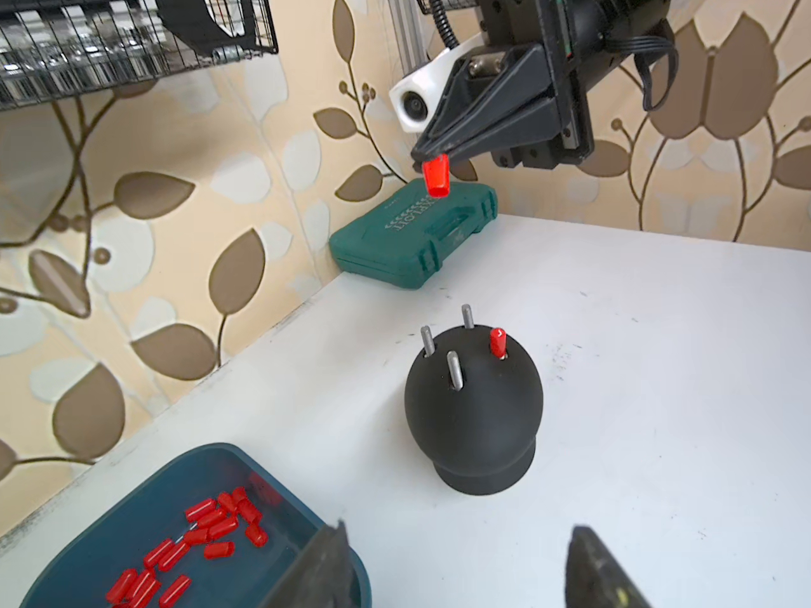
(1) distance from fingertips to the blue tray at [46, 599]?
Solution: approx. 38.2 cm
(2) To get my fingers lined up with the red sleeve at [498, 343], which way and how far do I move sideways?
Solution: 3.2 cm right
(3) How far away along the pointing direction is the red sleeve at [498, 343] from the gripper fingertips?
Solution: approx. 21.3 cm
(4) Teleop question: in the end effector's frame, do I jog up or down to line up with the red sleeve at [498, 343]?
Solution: down
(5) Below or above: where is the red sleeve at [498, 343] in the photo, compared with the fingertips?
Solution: above
